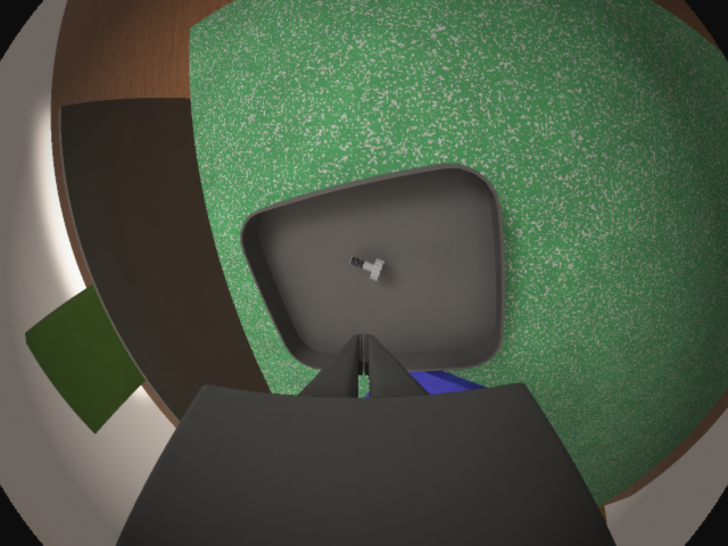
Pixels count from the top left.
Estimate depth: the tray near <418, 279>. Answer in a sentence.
The tray near <418, 279> sits 23.8 centimetres from the camera.
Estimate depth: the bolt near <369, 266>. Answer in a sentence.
The bolt near <369, 266> sits 23.0 centimetres from the camera.
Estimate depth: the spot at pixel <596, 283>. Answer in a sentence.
The spot at pixel <596, 283> sits 19.0 centimetres from the camera.
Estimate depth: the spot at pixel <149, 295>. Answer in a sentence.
The spot at pixel <149, 295> sits 40.5 centimetres from the camera.
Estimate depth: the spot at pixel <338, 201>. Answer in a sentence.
The spot at pixel <338, 201> sits 22.5 centimetres from the camera.
